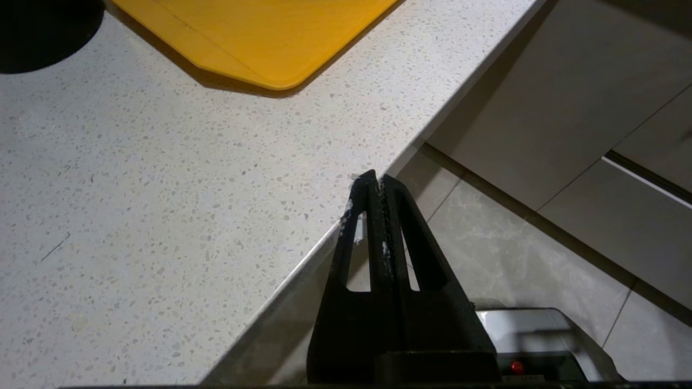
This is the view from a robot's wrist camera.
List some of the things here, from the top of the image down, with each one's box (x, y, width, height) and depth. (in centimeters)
yellow cutting board: [113, 0, 284, 90], 33.3 cm
white kitchen cabinet: [428, 0, 264, 210], 63.9 cm
white kitchen cabinet: [615, 87, 77, 105], 65.8 cm
white kitchen cabinet: [539, 159, 153, 149], 82.9 cm

